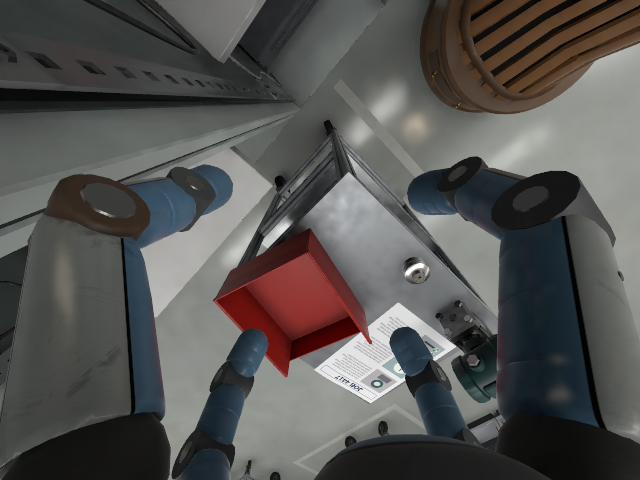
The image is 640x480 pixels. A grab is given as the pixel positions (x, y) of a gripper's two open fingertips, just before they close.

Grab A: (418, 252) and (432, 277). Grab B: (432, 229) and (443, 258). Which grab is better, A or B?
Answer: A

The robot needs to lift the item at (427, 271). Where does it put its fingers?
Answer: [[399, 276], [431, 261]]

